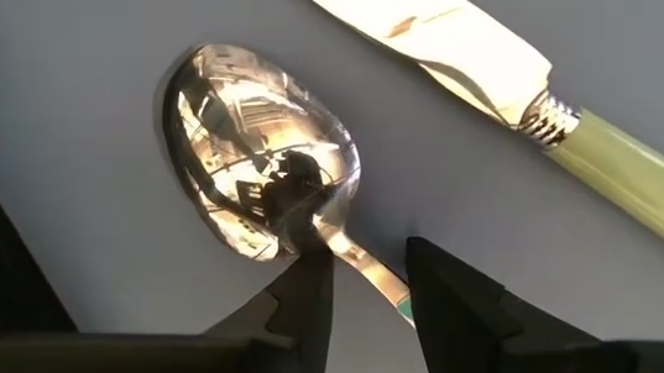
the spot at pixel (435, 269) distance to camera - 8 cm
the spot at pixel (351, 21) camera range - 9 cm
the spot at pixel (605, 222) z-depth - 10 cm
depth reading for the spot at pixel (440, 256) - 9 cm
the spot at pixel (474, 103) depth - 9 cm
